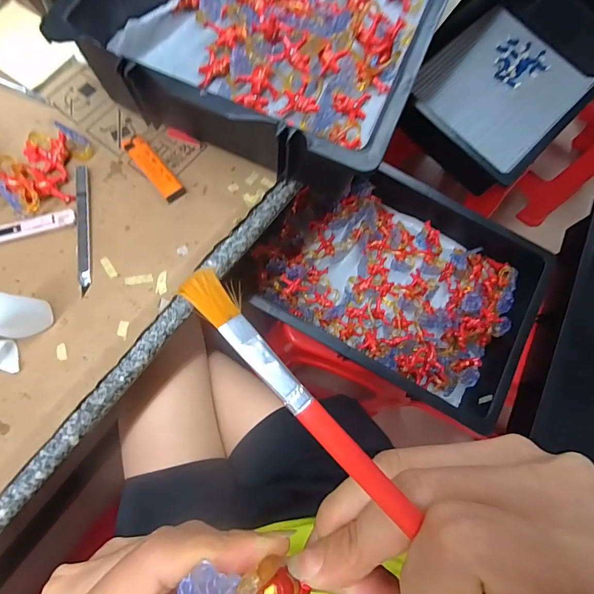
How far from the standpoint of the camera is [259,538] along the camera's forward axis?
0.127 m

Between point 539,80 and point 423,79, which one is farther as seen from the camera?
point 539,80

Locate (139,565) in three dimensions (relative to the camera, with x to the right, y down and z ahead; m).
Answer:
(-0.050, 0.085, 0.117)

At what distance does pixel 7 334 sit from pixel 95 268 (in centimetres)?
9.2

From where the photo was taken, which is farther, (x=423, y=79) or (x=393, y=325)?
(x=423, y=79)

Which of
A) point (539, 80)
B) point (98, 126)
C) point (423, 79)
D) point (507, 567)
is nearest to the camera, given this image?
point (507, 567)

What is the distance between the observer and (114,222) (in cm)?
37.2

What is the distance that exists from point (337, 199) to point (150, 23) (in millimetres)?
350

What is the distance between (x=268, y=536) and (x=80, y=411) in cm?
28.0

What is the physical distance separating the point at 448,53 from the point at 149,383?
0.845m

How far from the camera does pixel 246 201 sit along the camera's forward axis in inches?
15.28

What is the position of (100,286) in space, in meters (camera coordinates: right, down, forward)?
(-0.189, -0.010, 0.354)

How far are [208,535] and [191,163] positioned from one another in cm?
35.9

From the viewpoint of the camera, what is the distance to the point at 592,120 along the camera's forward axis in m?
1.337

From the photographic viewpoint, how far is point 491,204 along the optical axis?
2.768 ft

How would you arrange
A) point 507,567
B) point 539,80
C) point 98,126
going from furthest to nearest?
point 539,80, point 98,126, point 507,567

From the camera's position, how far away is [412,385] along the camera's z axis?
21.16 inches

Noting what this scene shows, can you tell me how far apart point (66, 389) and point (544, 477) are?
0.358 meters

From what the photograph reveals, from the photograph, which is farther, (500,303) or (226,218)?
(500,303)

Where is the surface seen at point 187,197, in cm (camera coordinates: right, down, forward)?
(-11.4, -10.4, 38.4)

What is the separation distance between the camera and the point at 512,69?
79.8cm

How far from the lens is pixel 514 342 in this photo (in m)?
0.553

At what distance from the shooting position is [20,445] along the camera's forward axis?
320mm
